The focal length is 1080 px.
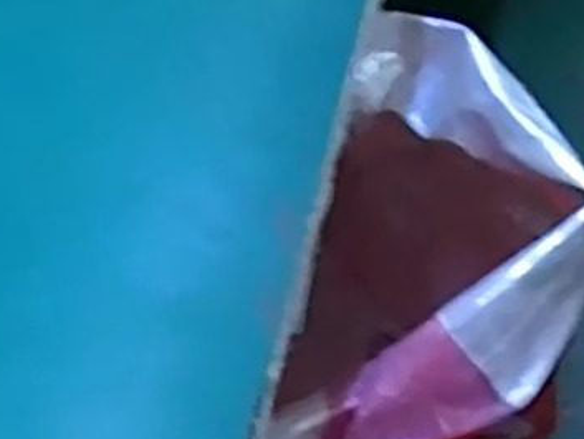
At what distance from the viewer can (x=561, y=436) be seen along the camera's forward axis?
3.312 feet

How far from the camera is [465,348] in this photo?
1.489 feet

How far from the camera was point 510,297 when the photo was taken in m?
0.448

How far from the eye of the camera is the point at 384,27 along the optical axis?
505mm

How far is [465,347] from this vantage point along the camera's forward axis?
453 mm

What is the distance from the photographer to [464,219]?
1.028 meters

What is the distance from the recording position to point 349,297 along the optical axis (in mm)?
1026

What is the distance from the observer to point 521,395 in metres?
0.496

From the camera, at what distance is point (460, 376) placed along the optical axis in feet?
1.515
